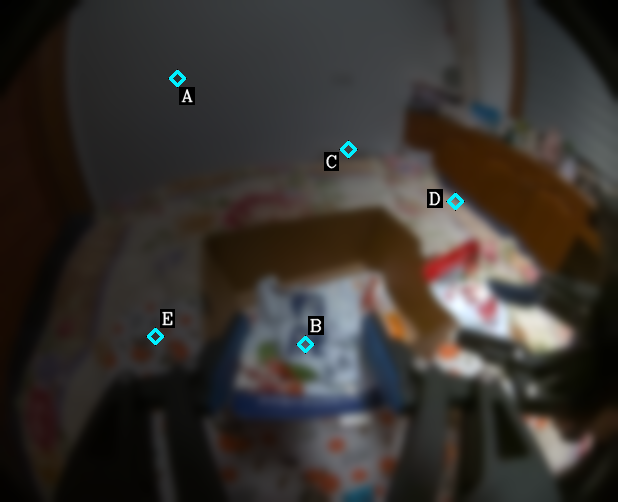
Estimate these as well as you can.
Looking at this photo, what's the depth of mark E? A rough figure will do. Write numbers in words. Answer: three hundred twenty-four millimetres
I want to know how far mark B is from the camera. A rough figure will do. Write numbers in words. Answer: one hundred six millimetres
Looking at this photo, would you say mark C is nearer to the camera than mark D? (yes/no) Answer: no
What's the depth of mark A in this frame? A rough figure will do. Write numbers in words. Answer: one thousand ten millimetres
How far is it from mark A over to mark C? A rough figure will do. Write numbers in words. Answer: one thousand three hundred seventy-nine millimetres
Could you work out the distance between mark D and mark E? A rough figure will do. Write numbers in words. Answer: one thousand eleven millimetres
